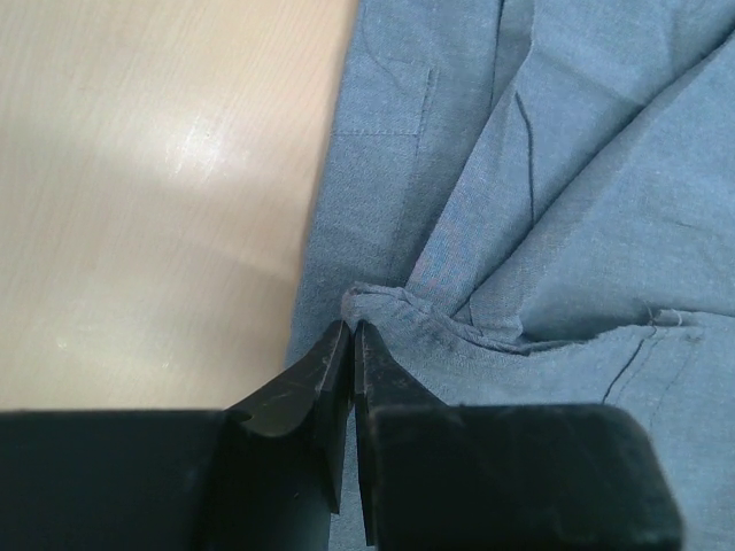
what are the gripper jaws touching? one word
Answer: Fabric
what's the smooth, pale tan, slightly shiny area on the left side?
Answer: It's a light wooden tabletop.
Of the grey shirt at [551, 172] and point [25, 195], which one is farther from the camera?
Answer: grey shirt at [551, 172]
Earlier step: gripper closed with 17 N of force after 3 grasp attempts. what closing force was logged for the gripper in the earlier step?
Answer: The logged closing force was 17 N.
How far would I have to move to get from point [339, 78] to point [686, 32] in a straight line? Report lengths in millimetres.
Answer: 132
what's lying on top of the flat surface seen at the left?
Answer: A blue-grey piece of stitched fabric, like a garment, is lying on it.
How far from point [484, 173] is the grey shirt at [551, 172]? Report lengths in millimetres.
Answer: 29
